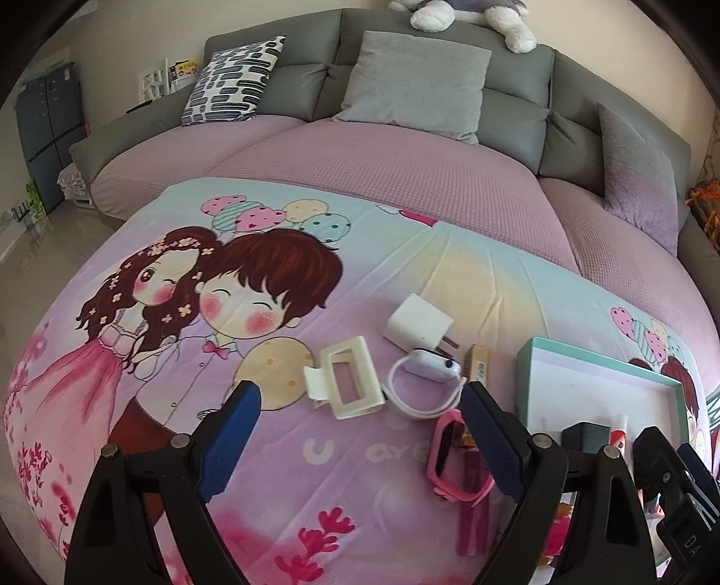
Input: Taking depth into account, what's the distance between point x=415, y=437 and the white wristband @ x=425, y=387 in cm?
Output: ~4.0 cm
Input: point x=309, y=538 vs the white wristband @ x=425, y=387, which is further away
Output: the white wristband @ x=425, y=387
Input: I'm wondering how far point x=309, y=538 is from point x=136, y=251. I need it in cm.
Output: ~37.1 cm
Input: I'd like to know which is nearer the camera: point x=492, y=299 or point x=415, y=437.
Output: point x=415, y=437
